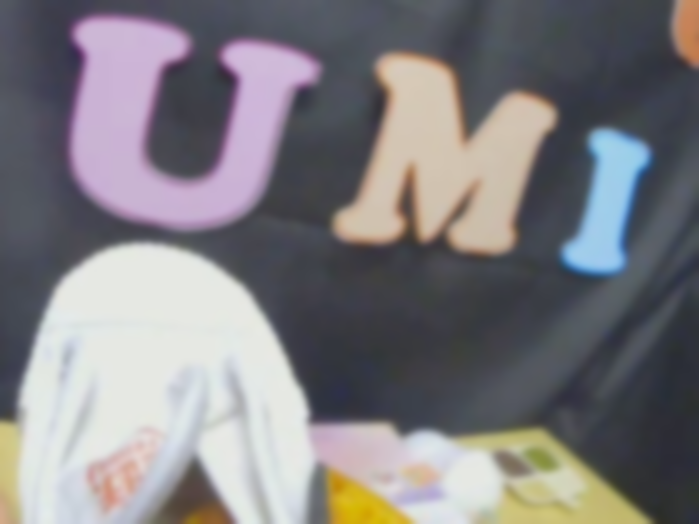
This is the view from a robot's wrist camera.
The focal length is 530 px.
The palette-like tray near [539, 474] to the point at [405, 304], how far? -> 39.9 cm.
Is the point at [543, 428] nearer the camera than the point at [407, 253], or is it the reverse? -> The point at [407, 253].
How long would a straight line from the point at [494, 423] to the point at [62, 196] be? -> 92.3 cm.
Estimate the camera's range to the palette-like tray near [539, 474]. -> 77.5 cm.
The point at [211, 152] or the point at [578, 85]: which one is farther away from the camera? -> The point at [578, 85].
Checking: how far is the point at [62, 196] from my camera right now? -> 63.5 cm.
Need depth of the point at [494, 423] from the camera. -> 103.2 cm.
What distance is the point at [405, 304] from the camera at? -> 87.1 cm.
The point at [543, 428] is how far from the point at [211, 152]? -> 93.7 cm.
